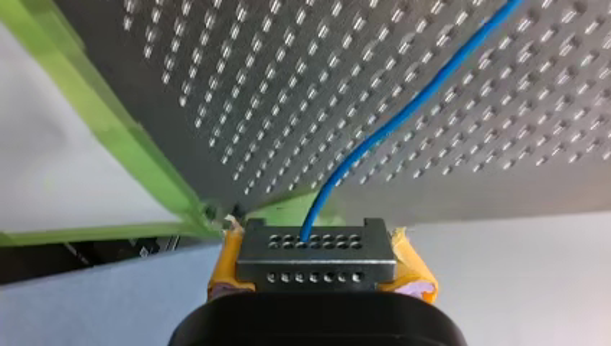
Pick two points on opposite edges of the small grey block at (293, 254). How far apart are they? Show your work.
Actual size ~ 4.2 cm
Edge pixels: (238, 254), (394, 254)
Apparent size = 394 - 238 = 156 px
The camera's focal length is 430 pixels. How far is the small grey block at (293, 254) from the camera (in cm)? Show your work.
Distance from the camera = focal length * actual size / apparent size = 430 * 4.2 / 156 = 11.6 cm
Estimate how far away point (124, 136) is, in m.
0.33
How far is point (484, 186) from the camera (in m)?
0.32
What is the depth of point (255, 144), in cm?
32.4
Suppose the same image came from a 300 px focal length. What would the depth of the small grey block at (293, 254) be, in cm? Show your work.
Distance from the camera = focal length * actual size / apparent size = 300 * 4.2 / 156 = 8.1 cm
